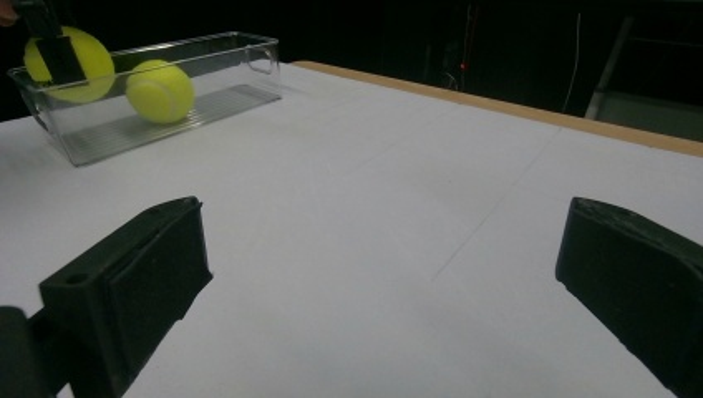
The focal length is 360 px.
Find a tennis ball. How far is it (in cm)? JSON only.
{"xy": [159, 85], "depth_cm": 35.4}
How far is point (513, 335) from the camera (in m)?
0.178
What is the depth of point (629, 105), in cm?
136.5
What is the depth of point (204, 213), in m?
0.267
